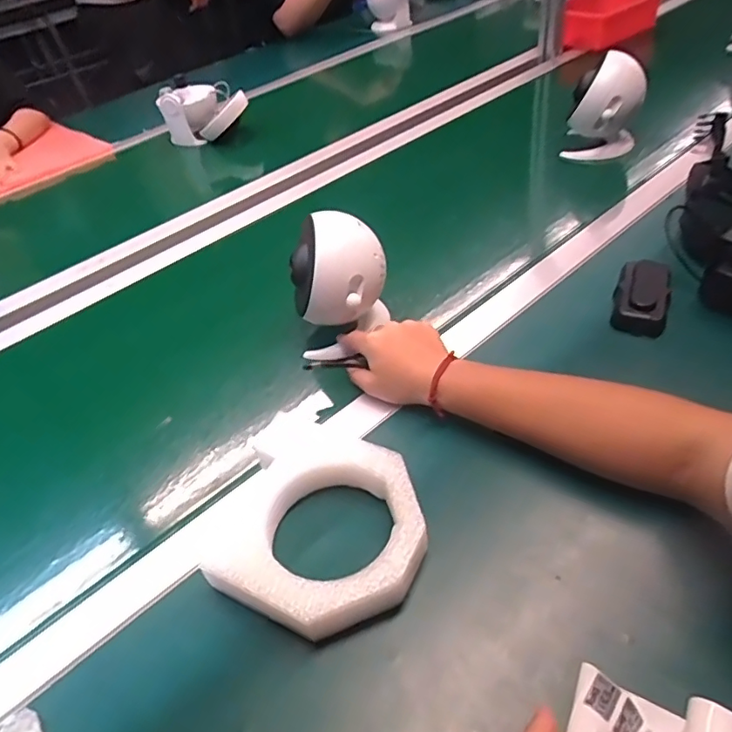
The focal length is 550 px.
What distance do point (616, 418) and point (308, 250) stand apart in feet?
1.04

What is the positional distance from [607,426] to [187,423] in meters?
0.60

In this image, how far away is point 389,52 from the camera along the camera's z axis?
152.8 centimetres

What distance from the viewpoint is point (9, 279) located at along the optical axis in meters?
1.28

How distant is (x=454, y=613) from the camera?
1.268ft

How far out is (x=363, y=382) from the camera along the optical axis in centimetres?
53.3

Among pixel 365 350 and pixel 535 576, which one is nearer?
pixel 535 576

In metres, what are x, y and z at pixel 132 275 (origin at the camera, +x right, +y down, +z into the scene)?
(-0.336, -0.130, 0.793)

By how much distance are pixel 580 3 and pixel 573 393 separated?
3.766 ft

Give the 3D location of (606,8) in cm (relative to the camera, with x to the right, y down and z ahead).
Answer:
(52.0, -77.4, 119.1)

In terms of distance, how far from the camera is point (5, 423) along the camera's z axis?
0.75 metres

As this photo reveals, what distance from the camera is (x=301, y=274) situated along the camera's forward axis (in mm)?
562

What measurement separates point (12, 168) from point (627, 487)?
4.029 ft

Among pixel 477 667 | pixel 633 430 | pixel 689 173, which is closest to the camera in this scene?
pixel 477 667

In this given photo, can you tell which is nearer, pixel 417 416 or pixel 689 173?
pixel 417 416

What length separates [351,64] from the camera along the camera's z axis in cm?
168.5

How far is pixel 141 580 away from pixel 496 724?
282 mm

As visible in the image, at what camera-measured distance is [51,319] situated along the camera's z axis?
29.19 inches

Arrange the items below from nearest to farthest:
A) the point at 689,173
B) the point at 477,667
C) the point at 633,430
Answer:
the point at 477,667, the point at 633,430, the point at 689,173

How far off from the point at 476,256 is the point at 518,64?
1.686 feet

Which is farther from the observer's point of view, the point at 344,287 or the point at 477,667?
the point at 344,287

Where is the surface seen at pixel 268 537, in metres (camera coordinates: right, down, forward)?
(-0.074, 0.130, 0.416)

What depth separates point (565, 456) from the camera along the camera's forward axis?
1.495ft
